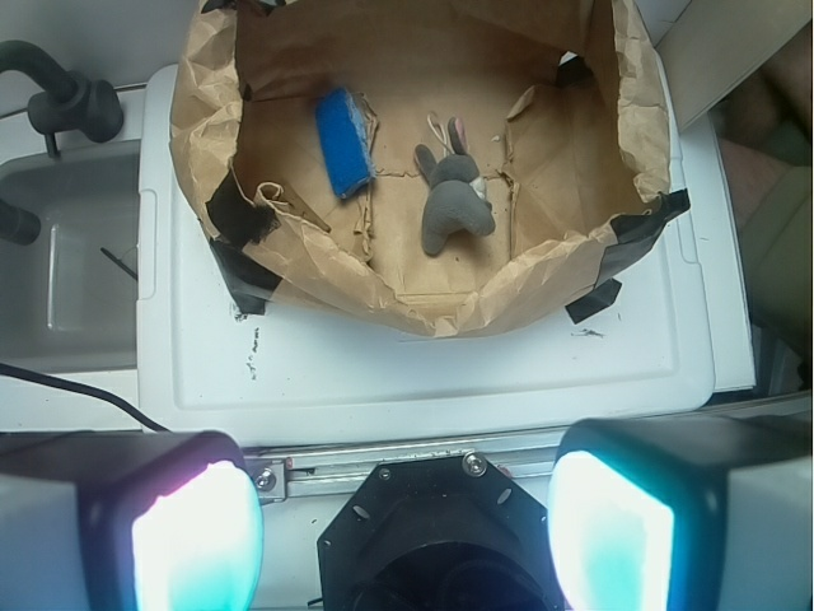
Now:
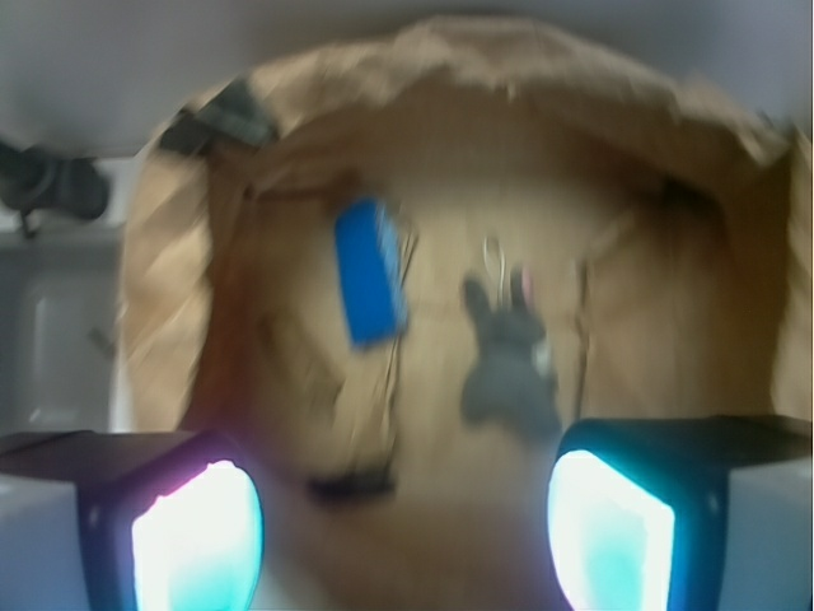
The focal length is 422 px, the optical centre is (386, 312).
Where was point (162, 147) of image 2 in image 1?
[204, 11]
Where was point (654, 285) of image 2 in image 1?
[556, 143]
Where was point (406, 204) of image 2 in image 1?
[369, 98]
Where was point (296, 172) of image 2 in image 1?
[284, 77]
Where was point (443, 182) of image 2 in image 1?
[396, 81]
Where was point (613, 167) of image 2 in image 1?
[519, 63]
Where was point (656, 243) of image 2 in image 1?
[555, 114]
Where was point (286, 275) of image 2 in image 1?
[279, 154]
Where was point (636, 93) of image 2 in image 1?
out of view
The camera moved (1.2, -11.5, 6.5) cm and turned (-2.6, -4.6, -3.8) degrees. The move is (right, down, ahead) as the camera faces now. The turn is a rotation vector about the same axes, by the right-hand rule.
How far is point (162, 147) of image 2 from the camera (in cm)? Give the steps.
Same point in image 1: (204, 11)
Lens distortion: too large to triangulate
Depth by eye ≈ 14.3 cm
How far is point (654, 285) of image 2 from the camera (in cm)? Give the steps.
Same point in image 1: (556, 143)
Lens distortion: too large to triangulate
Depth by eye ≈ 22.3 cm
